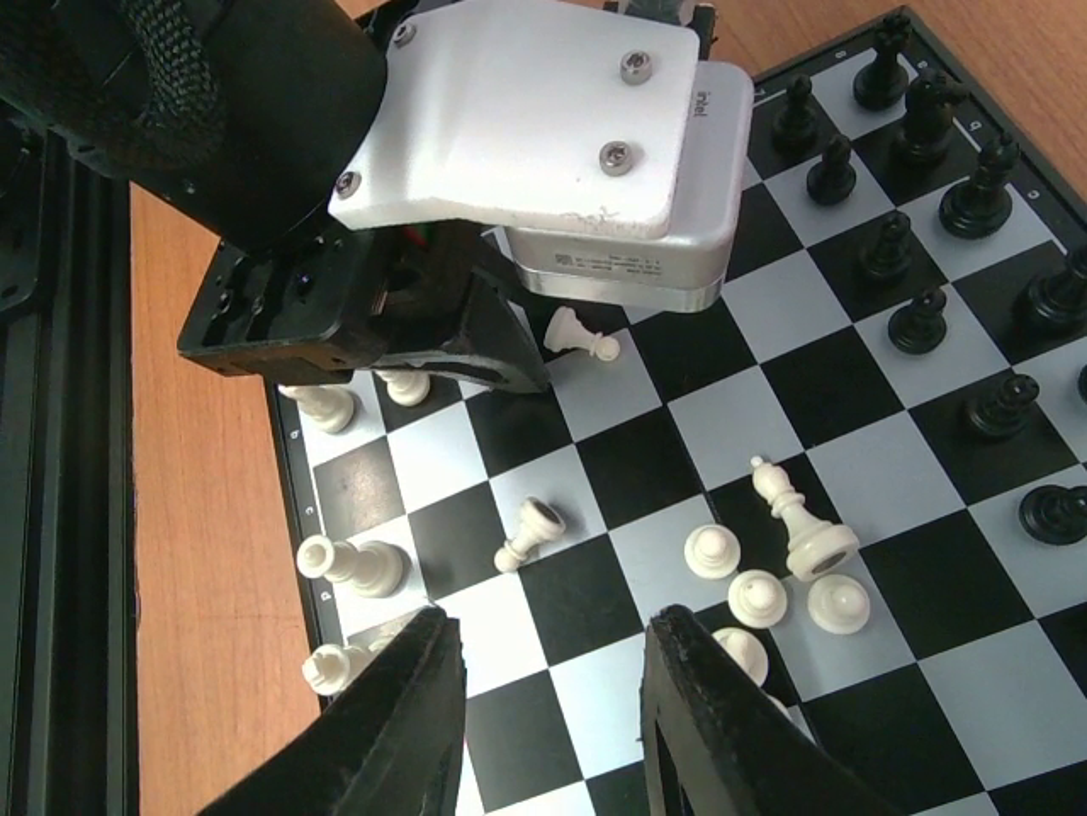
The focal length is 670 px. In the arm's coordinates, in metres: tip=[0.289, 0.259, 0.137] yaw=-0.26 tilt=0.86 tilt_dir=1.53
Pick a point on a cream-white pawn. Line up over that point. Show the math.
Cream-white pawn: pixel (326, 403)
Spot straight below the gripper: (646, 659)
Gap right in the picture ≈ -0.108 m
Gap up in the picture ≈ 0.085 m
Picture right, in the arm's axes = (cos(yaw), sin(yaw)) = (cos(-0.26), sin(-0.26)) = (0.966, -0.257)
Picture up, in the arm's axes = (-sin(yaw), cos(yaw)) = (0.257, 0.966)
Move = gap right × picture right + gap up × picture up = -0.108 × (0.966, -0.257) + 0.085 × (0.257, 0.966) = (-0.082, 0.110) m
Target = tip + move = (0.289, 0.259) + (-0.082, 0.110) = (0.207, 0.369) m
Distance to move = √((-0.082)² + 0.110²) = 0.137 m
Lined up already (within 0.02 m)? 0.137 ≥ 0.02, so no
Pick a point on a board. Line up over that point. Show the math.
Board: pixel (953, 704)
Spot straight below the gripper: (646, 659)
Gap right in the picture ≈ 0.079 m
Gap up in the picture ≈ -0.011 m
Picture right, in the arm's axes = (cos(yaw), sin(yaw)) = (cos(-0.26), sin(-0.26)) = (0.966, -0.257)
Picture up, in the arm's axes = (-sin(yaw), cos(yaw)) = (0.257, 0.966)
Move = gap right × picture right + gap up × picture up = 0.079 × (0.966, -0.257) + (-0.011) × (0.257, 0.966) = (0.073, -0.031) m
Target = tip + move = (0.289, 0.259) + (0.073, -0.031) = (0.362, 0.228) m
Distance to move = √(0.073² + (-0.031)²) = 0.079 m
Lined up already (within 0.02 m)? 0.079 ≥ 0.02, so no
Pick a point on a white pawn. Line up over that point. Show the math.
White pawn: pixel (540, 526)
Spot straight below the gripper: (646, 659)
Gap right in the picture ≈ -0.029 m
Gap up in the picture ≈ 0.038 m
Picture right, in the arm's axes = (cos(yaw), sin(yaw)) = (cos(-0.26), sin(-0.26)) = (0.966, -0.257)
Picture up, in the arm's axes = (-sin(yaw), cos(yaw)) = (0.257, 0.966)
Move = gap right × picture right + gap up × picture up = -0.029 × (0.966, -0.257) + 0.038 × (0.257, 0.966) = (-0.018, 0.044) m
Target = tip + move = (0.289, 0.259) + (-0.018, 0.044) = (0.271, 0.303) m
Distance to move = √((-0.018)² + 0.044²) = 0.048 m
Lined up already (within 0.02 m)? 0.048 ≥ 0.02, so no
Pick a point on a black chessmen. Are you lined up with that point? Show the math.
Black chessmen: pixel (975, 208)
Spot straight below the gripper: (646, 659)
Gap right in the picture ≈ 0.108 m
Gap up in the picture ≈ 0.127 m
Picture right, in the arm's axes = (cos(yaw), sin(yaw)) = (cos(-0.26), sin(-0.26)) = (0.966, -0.257)
Picture up, in the arm's axes = (-sin(yaw), cos(yaw)) = (0.257, 0.966)
Move = gap right × picture right + gap up × picture up = 0.108 × (0.966, -0.257) + 0.127 × (0.257, 0.966) = (0.137, 0.095) m
Target = tip + move = (0.289, 0.259) + (0.137, 0.095) = (0.426, 0.354) m
Distance to move = √(0.137² + 0.095²) = 0.167 m
Lined up (within 0.02 m)? 0.167 ≥ 0.02, so no
